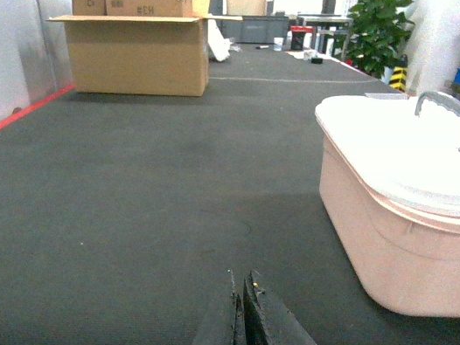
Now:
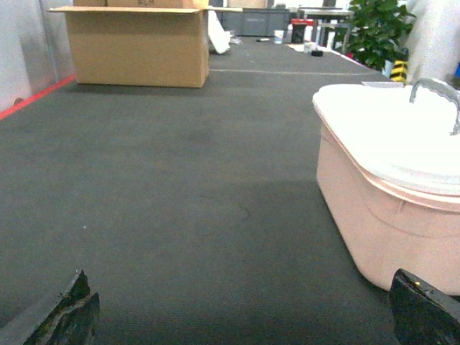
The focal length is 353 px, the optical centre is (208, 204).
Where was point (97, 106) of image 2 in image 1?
[96, 116]
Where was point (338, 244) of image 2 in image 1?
[342, 261]
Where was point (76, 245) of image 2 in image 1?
[72, 263]
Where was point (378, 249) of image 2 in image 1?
[385, 270]
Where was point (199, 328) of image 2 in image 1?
out of view
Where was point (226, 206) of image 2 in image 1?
[226, 221]
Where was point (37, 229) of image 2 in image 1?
[32, 246]
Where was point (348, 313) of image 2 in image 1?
[354, 336]
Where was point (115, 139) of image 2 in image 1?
[114, 150]
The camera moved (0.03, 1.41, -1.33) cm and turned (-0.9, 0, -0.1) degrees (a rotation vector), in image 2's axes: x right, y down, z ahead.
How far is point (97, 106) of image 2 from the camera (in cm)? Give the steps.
In image 1: (96, 116)
Lens distortion: small
Without the rotation = (96, 116) rotated by (0.9, 0, 0.1) degrees = (96, 110)
Disparity in y = 110 - 106 = 4 px, too small to triangulate
Depth by eye ~ 101.2 cm
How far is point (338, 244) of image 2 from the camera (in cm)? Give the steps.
In image 1: (342, 261)
Lens distortion: small
Without the rotation = (342, 261) rotated by (0.9, 0, 0.1) degrees = (342, 256)
Disparity in y = 256 - 244 = 12 px
Pixels from centre = 256 - 204 = 52 px
Depth = (focal length * move down - pixels from centre * move ahead) / disparity = (353 * 1.41 - 52 * (-1.33)) / 12 = (497.73 - (-69.16)) / 12 = 566.89 / 12 = 47.2 cm
